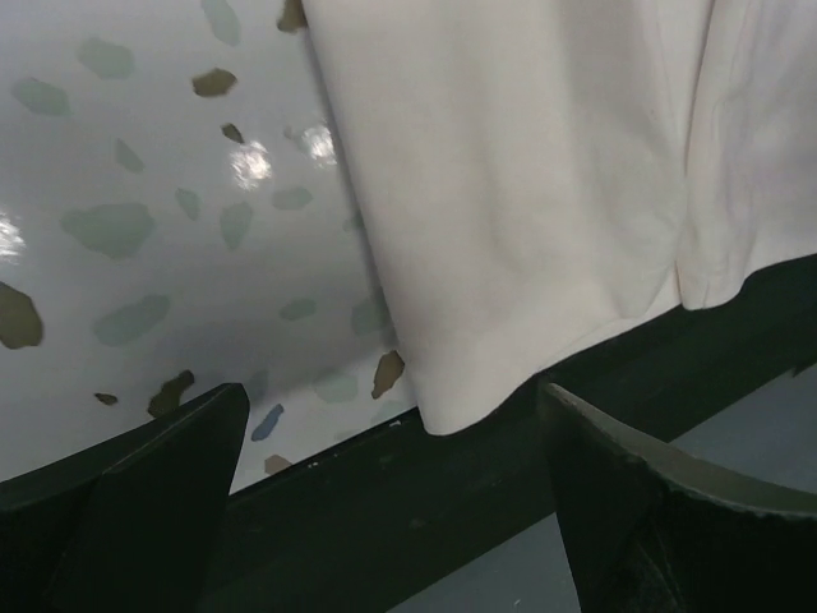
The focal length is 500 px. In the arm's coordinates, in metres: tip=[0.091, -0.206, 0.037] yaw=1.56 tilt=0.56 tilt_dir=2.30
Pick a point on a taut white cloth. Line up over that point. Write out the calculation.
Taut white cloth: pixel (559, 160)
Spot straight below the gripper: (353, 342)
Offset right in the image ≈ 0.081 m
Offset up in the image ≈ 0.057 m
Image right, in the arm's axes = (cos(yaw), sin(yaw)) = (cos(1.56), sin(1.56)) = (0.011, 1.000)
Image up, in the arm's axes = (-sin(yaw), cos(yaw)) = (-1.000, 0.011)
Move = offset right × image right + offset up × image up = 0.081 × (0.011, 1.000) + 0.057 × (-1.000, 0.011) = (-0.056, 0.082) m
New position = tip + move = (0.091, -0.206) + (-0.056, 0.082) = (0.035, -0.124) m
Length of the move = √((-0.056)² + 0.082²) = 0.099 m
Lined up to begin with (within 0.02 m)? 0.099 ≥ 0.02, so no
